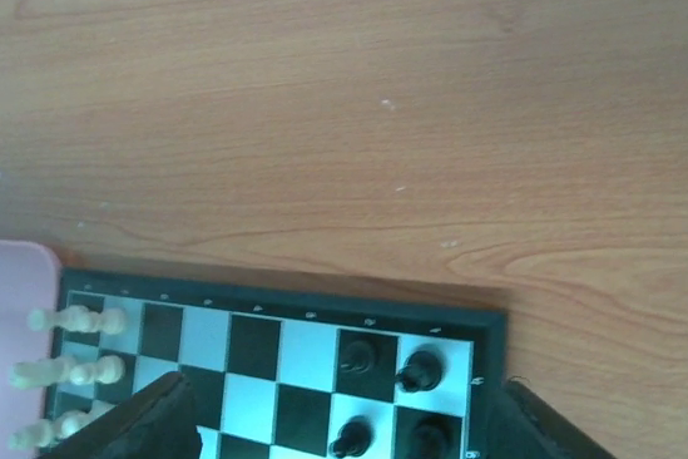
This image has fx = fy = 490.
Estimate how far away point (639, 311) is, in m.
0.207
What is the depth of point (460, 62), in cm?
24.9
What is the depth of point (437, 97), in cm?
25.1
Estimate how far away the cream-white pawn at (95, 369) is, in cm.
26.3
